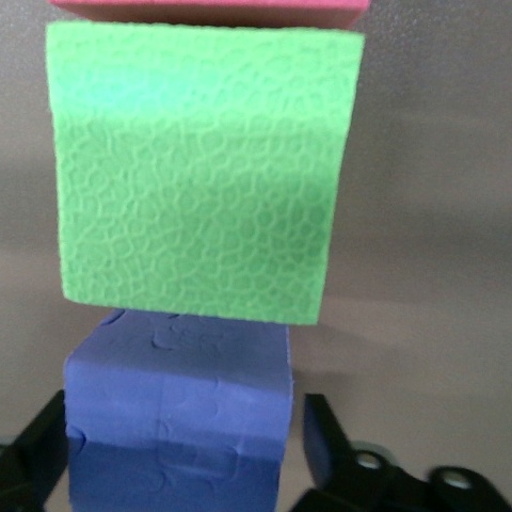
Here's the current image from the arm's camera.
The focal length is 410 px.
Is it a move to the right to line the TCP up with the pink block at (220, 16)? Write 1 for yes and 0 for no.
1

up/down in my cam frame to face the green block at (201, 136)
up

Give the vertical distance between the gripper's pointing direction and the pink block at (220, 16) in the hand-mounted camera view. (Unit: cm) Round it. Count up as positive.
+12

